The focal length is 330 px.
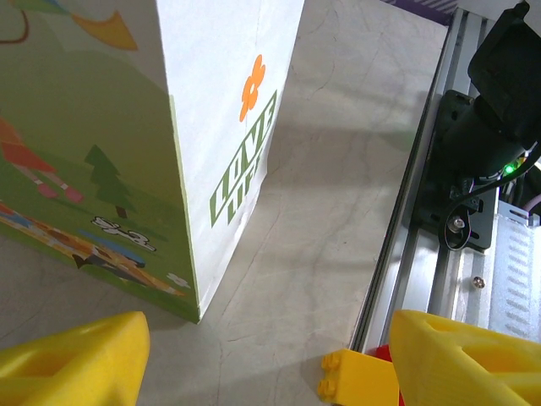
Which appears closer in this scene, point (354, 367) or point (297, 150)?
point (354, 367)

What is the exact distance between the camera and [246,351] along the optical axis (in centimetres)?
23.1

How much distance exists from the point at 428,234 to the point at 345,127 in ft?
0.45

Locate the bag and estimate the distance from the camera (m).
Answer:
(127, 127), 0.082 m

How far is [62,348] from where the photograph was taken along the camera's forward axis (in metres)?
0.07

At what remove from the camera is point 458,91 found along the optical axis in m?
0.41

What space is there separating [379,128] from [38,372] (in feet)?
1.16

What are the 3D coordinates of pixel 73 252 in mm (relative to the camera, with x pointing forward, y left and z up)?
(218, 127, -32)

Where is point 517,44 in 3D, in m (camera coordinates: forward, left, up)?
(0.228, -0.175, 0.111)

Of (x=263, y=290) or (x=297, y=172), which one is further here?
(x=297, y=172)

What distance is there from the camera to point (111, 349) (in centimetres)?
7.3

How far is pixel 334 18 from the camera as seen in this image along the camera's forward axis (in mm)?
448

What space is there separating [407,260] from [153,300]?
20.8cm

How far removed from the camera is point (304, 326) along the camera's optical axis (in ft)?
0.80

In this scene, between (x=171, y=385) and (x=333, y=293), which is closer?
(x=171, y=385)

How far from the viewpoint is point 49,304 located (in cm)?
22.7

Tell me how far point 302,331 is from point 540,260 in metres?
0.24

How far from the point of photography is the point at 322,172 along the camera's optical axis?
317 millimetres
